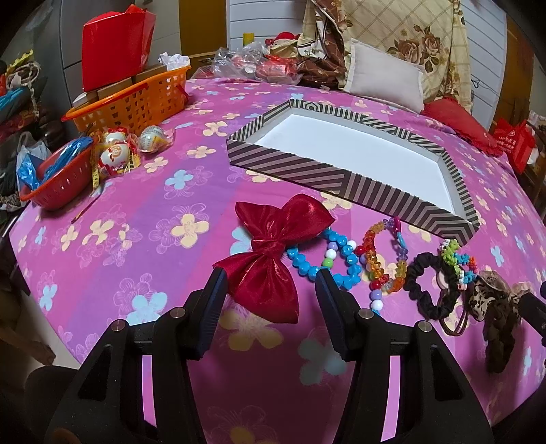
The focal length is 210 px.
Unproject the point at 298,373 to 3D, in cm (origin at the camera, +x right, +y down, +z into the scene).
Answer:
(1.9, 9.8, 11.3)

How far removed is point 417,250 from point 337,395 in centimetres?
15.8

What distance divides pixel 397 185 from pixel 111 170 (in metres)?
0.42

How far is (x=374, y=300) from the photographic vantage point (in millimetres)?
140

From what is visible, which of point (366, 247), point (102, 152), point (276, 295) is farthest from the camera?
point (102, 152)

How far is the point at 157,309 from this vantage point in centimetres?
13.9

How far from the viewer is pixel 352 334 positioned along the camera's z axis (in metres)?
0.07

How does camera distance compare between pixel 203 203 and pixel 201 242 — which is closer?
pixel 201 242

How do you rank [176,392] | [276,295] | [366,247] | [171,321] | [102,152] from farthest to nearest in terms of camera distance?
[102,152] > [366,247] > [276,295] > [171,321] > [176,392]

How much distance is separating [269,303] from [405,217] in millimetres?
173

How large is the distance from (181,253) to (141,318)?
0.224ft

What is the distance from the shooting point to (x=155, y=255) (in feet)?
0.56

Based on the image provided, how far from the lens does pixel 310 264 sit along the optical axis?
0.16 meters

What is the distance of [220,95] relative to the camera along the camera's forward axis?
518 millimetres

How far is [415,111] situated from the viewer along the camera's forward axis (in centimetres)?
68.4

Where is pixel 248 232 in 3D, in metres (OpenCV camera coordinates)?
(-0.019, 0.008, 0.193)

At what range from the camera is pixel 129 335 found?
0.06 meters

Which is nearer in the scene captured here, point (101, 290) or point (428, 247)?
point (101, 290)

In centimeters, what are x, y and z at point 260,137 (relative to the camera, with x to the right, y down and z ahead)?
(-1.5, -13.6, 31.3)

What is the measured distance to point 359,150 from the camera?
301 millimetres

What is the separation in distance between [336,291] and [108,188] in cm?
32.2

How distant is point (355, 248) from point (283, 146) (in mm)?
192

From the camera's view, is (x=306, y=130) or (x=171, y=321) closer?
(x=171, y=321)
